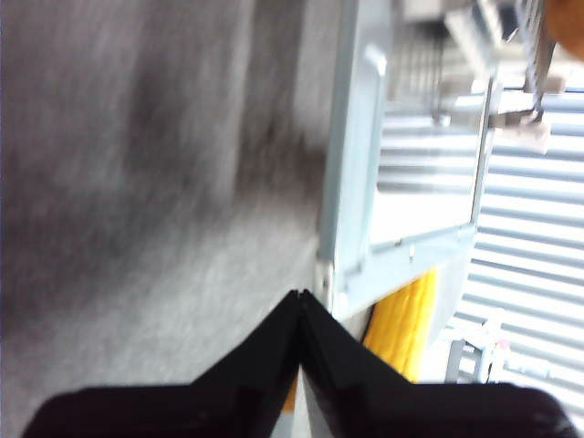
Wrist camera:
The camera is separated from the point at (357, 71) by 12.4 centimeters.
In this image, the depth of the point at (109, 88) is roughly 11.3 centimeters.
The picture puts the point at (151, 327) at a depth of 13.9 centimeters.
Measured from the camera, the farther of the point at (359, 118) and the point at (5, 393) is the point at (359, 118).
From the viewpoint of this photo, the point at (371, 267) is 16.0 centimeters away.
